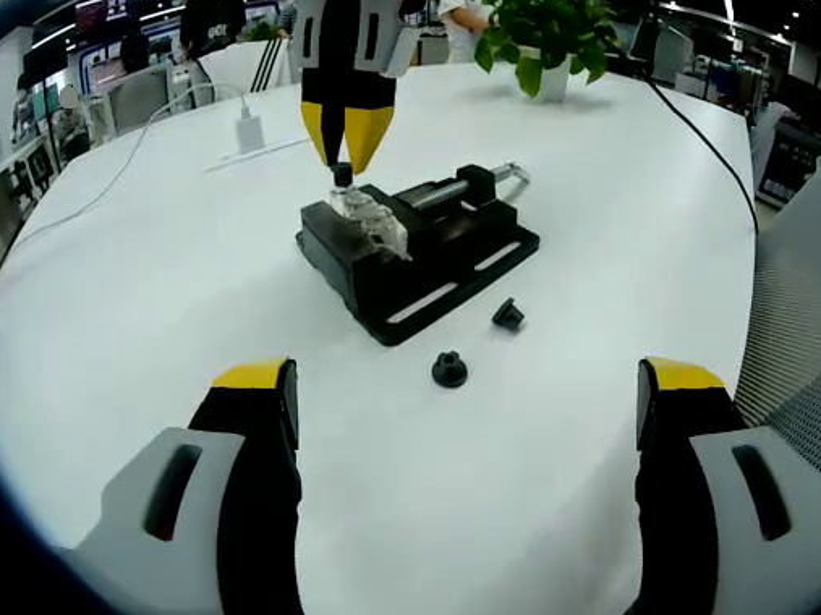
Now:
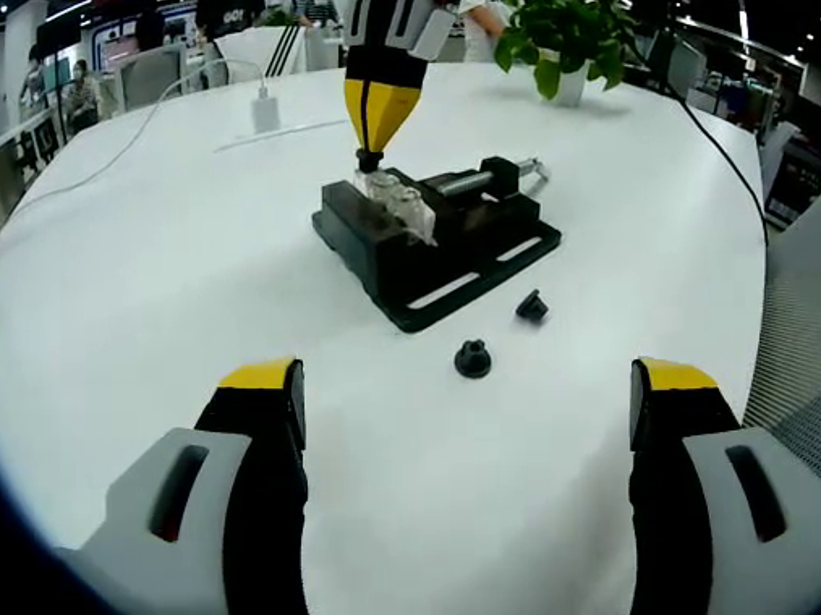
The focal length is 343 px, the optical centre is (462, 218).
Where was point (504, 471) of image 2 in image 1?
[482, 478]
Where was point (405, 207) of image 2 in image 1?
[378, 226]
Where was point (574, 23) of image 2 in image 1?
[552, 19]
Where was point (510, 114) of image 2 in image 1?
[493, 115]
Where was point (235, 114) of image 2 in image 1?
[220, 134]
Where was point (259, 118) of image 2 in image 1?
[244, 139]
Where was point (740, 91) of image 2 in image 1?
[729, 73]
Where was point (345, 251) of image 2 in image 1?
[326, 270]
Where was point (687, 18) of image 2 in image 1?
[671, 3]
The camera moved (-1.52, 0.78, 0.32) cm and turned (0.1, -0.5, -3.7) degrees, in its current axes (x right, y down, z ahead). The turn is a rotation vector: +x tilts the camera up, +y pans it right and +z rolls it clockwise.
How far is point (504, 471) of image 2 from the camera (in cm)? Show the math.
Match in image 1: (482, 478)
Lens distortion: too large to triangulate
Depth: about 11.3 cm
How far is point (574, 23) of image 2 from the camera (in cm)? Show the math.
Match in image 1: (552, 19)
Lens distortion: too large to triangulate
Depth: about 63.2 cm
